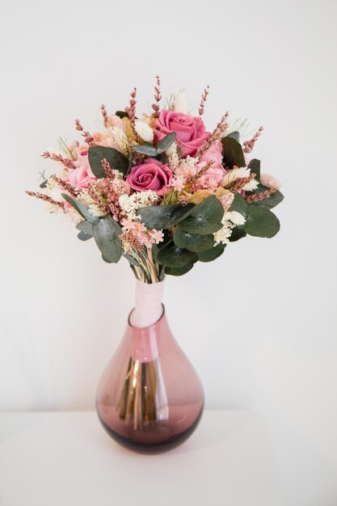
Could you tell me whether the flower vase at [149, 381] would fit into a gap 24 cm wide?
yes

How big is the green leaf at [163, 215] along its longest side?
5.7 cm

How wide must the gripper open to fit around the bouquet at [161, 188]?
24.8 cm

How long is the flower vase at [149, 381] in actual size?
21.3 cm

